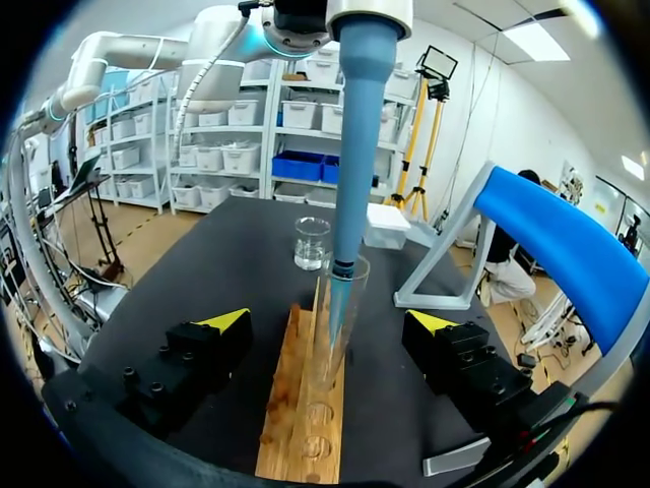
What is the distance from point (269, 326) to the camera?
0.28m

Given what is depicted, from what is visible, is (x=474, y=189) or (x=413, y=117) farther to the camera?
(x=413, y=117)

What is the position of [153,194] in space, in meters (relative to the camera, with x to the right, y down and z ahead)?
(-2.344, -0.570, 2.109)

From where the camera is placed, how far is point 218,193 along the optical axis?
73.89 inches

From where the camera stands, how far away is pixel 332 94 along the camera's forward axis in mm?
1748

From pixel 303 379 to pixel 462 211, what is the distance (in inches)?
11.03

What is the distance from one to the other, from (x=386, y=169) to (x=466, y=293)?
6.809 feet

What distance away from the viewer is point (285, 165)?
166.6cm

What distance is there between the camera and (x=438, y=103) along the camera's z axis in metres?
1.45

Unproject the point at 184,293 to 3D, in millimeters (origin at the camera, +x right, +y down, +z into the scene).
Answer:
(-244, 94, 292)

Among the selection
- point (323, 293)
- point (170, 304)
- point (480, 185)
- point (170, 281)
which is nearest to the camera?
point (323, 293)

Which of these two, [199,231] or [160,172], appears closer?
[199,231]

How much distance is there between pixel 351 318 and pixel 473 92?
2852mm

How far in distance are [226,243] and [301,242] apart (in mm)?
185

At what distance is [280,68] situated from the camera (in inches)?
51.73

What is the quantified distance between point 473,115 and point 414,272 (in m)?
2.58

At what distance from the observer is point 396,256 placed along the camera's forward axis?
0.49 meters

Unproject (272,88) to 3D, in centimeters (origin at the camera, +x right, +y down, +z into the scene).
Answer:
(-46.4, -121.3, 140.5)

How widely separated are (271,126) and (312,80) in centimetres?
52.5

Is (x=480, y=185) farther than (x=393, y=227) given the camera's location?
No

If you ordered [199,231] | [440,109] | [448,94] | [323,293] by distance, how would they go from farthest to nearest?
1. [440,109]
2. [448,94]
3. [199,231]
4. [323,293]

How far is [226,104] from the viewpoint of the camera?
0.24 meters

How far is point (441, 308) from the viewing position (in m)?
0.35
